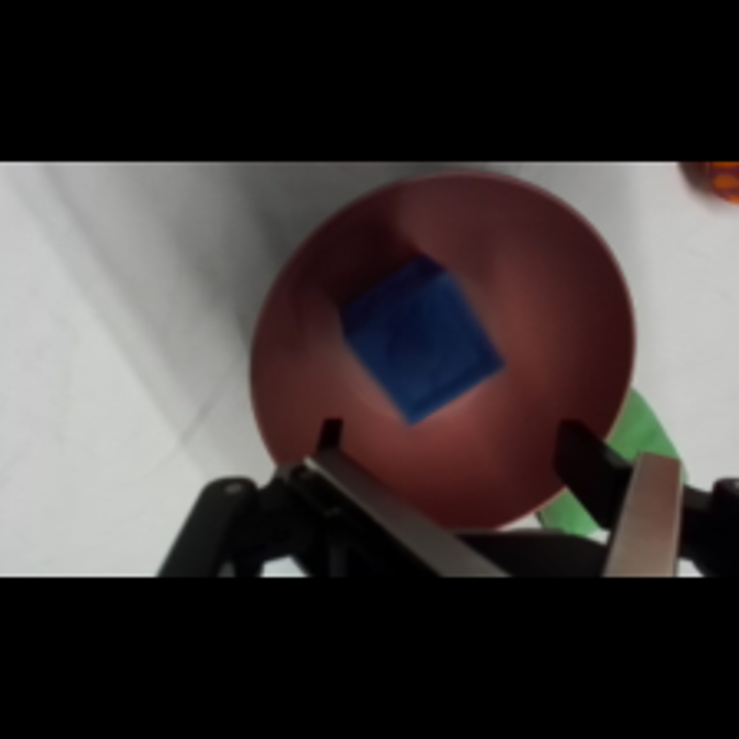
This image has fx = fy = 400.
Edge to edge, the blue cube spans 5.2 cm.
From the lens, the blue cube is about 18.0 cm away.
